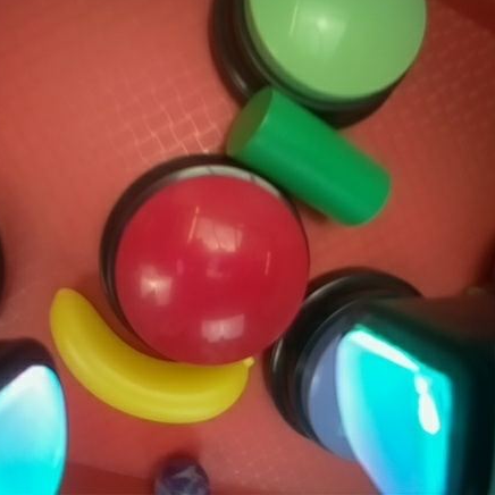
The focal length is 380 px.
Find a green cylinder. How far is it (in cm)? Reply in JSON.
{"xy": [280, 140], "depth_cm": 12.9}
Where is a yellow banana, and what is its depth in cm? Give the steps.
Location: (149, 387)
Edge pixels: (52, 333), (232, 403)
Size in pixels = √((232 - 52)² + (403 - 333)²) = 193 px
Real size ≈ 7.8 cm
Distance = focal length · real size / size in pixels = 380 · 7.8 / 193 = 15.4 cm
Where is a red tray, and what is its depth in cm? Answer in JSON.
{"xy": [38, 74], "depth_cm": 14.4}
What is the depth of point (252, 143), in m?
0.128
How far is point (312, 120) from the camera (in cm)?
13.3
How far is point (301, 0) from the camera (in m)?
0.125
